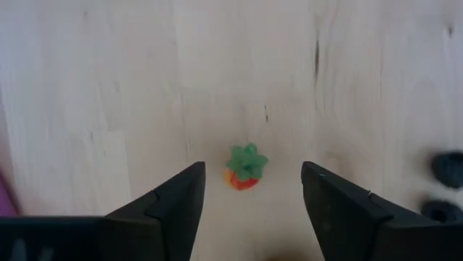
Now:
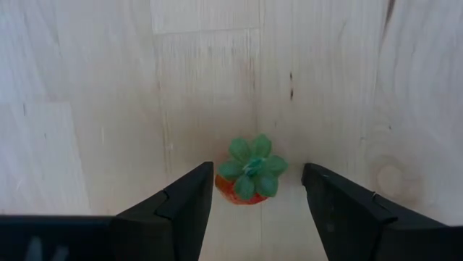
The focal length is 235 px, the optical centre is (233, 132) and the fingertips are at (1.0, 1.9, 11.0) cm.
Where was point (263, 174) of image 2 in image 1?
[253, 166]
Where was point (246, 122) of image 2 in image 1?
[240, 135]
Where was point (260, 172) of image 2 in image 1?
[251, 165]
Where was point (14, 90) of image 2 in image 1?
[87, 124]
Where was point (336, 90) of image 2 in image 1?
[293, 115]
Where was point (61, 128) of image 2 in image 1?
[116, 147]
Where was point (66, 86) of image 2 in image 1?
[122, 120]
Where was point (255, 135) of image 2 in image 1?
[246, 143]
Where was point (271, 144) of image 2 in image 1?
[257, 148]
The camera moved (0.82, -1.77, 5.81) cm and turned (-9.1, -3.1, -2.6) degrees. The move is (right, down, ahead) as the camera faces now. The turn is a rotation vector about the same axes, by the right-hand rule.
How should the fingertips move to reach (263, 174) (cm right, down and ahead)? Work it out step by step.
In image 1: (253, 166)
Lens distortion: small
With the camera's turn undone = (253, 166) rotated by (9.1, 3.1, 2.6) degrees = (265, 130)
Parallax in y = 130 - 174 = -44 px
Pixels from centre = 130 - 132 = -2 px
Depth = (focal length * move down - pixels from centre * move ahead) / parallax = (235 * (-1.77) - (-2) * 5.81) / (-44) = (-415.95 - (-11.62)) / (-44) = -404.33 / (-44) = 9.2 cm
Right of the camera = (x - centre x) * depth / focal length = (263 - 233) * 9.2 / 235 = 1.2 cm
Down from the camera = (y - centre y) * depth / focal length = (174 - 132) * 9.2 / 235 = 1.6 cm
From the fingertips = (right, down, depth) - fingertips = (1.2, 1.6, 9.2) - (1.0, 1.9, 11.0) = (0.2, -0.3, -1.8) cm
Would the fingertips close on that exact spot? yes
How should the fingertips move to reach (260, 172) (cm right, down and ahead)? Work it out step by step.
In image 1: (251, 165)
Lens distortion: small
With the camera's turn undone = (251, 165) rotated by (9.1, 3.1, 2.6) degrees = (263, 129)
Parallax in y = 129 - 172 = -43 px
Pixels from centre = 129 - 132 = -3 px
Depth = (focal length * move down - pixels from centre * move ahead) / parallax = (235 * (-1.77) - (-3) * 5.81) / (-43) = (-415.95 - (-17.43)) / (-43) = -398.52 / (-43) = 9.3 cm
Right of the camera = (x - centre x) * depth / focal length = (260 - 233) * 9.3 / 235 = 1.1 cm
Down from the camera = (y - centre y) * depth / focal length = (172 - 132) * 9.3 / 235 = 1.6 cm
From the fingertips = (right, down, depth) - fingertips = (1.1, 1.6, 9.3) - (1.0, 1.9, 11.0) = (0.1, -0.3, -1.7) cm
Would the fingertips close on that exact spot? yes
